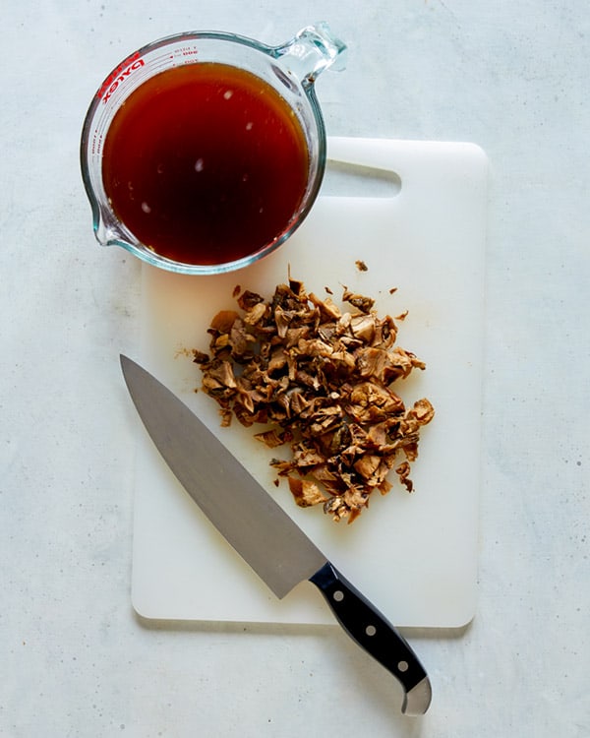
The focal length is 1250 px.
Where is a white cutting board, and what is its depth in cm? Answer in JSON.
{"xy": [435, 328], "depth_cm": 89.8}
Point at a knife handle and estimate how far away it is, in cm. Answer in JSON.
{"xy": [373, 634], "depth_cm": 86.9}
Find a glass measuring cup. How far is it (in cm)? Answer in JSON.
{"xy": [193, 185], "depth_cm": 81.9}
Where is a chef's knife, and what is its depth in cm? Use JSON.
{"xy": [265, 529], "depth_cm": 87.7}
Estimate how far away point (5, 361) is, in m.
0.903
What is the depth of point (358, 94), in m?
0.904
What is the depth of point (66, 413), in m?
0.903
